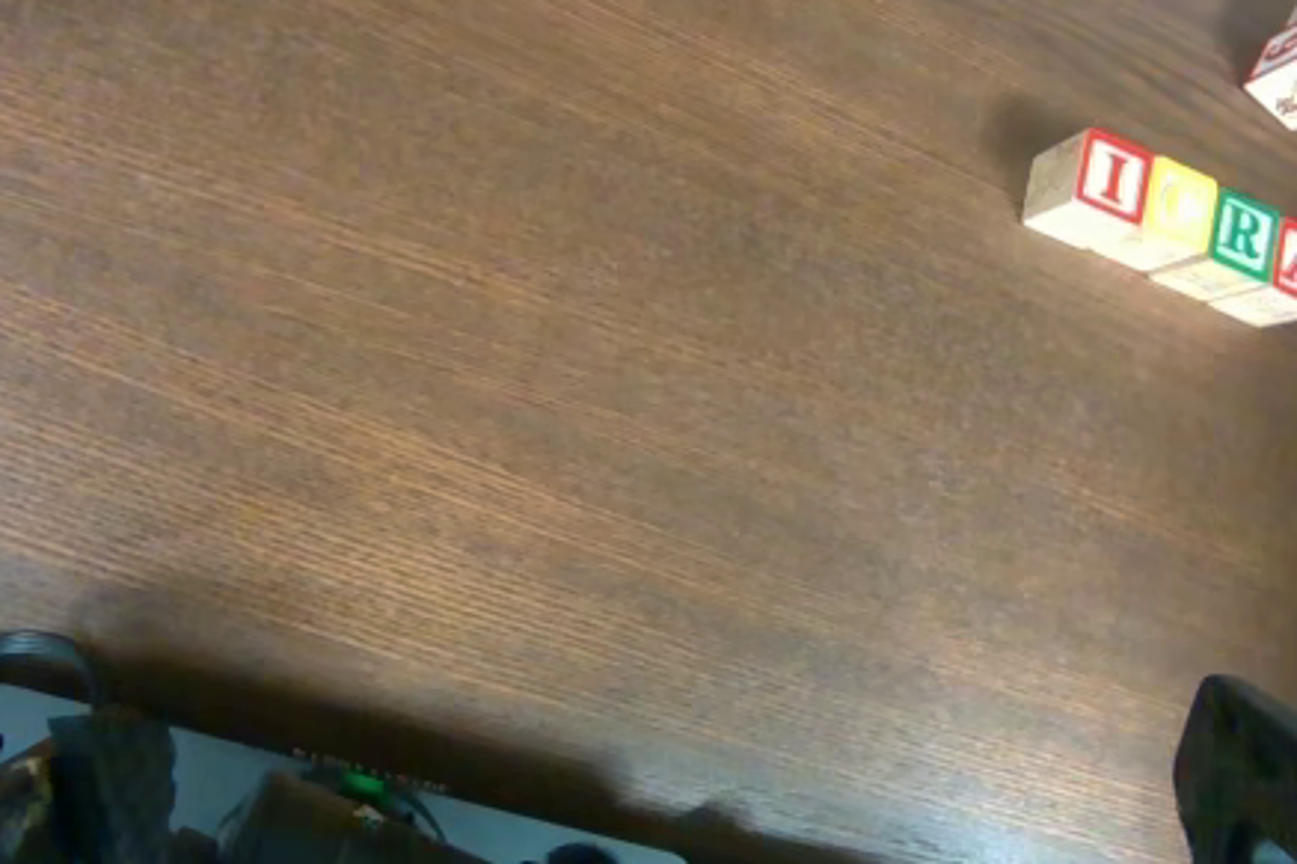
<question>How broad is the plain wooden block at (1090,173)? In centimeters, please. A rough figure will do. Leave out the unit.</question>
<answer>4</answer>
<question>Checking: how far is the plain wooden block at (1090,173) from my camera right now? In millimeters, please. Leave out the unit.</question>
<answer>344</answer>
